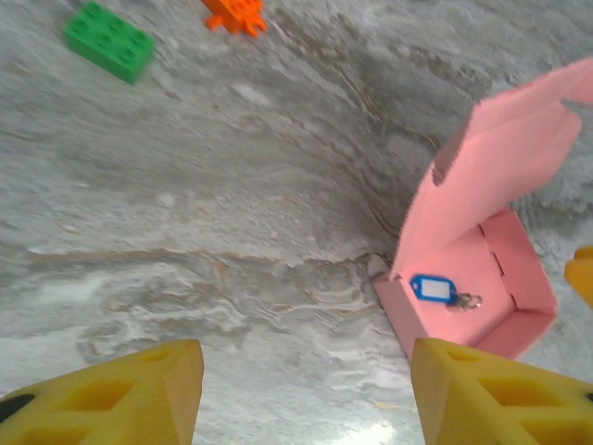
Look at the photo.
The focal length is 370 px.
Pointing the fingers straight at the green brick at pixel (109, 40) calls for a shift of 0.13 meters to the left and 0.08 meters up.
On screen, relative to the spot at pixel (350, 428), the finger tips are higher.
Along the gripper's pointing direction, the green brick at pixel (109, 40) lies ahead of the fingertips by 0.20 meters.
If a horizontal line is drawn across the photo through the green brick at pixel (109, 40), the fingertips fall below it.
